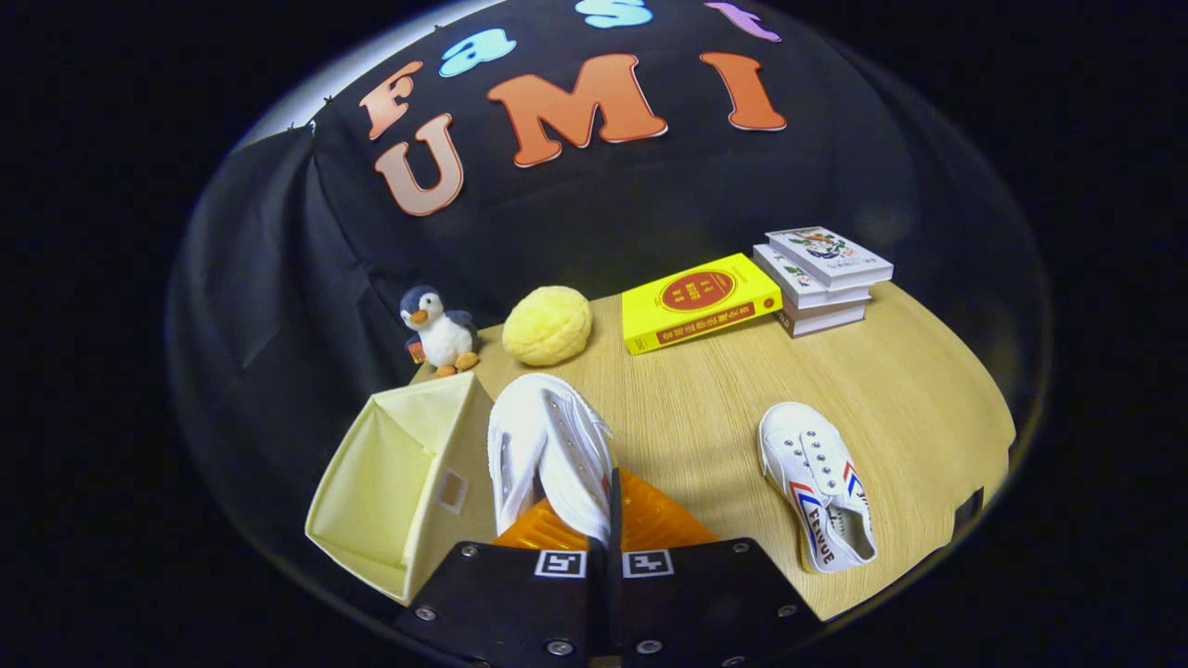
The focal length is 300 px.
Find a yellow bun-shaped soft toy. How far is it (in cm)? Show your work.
Position in the image: (546, 327)
Opposite edges: (504, 326), (590, 326)
Apparent span = 590 - 504 = 86 px
True span: about 14.8 cm
Depth = focal length * true span / apparent span = 300 * 14.8 / 86 = 51.6 cm
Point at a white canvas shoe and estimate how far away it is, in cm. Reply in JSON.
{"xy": [806, 460], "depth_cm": 21.2}
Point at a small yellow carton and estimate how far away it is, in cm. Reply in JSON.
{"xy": [719, 293], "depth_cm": 46.7}
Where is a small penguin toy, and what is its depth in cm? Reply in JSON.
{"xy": [447, 335], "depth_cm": 59.4}
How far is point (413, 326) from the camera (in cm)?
56.5
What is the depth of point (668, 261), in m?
0.699
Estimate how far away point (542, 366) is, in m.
0.542
